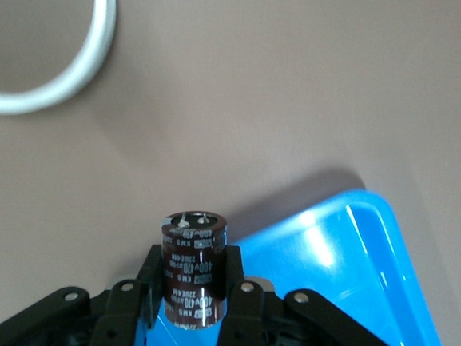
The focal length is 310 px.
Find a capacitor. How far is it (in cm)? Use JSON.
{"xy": [192, 234], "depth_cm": 13.7}
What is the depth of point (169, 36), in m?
0.242
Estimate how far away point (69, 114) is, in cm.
25.2
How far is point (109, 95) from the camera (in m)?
0.251
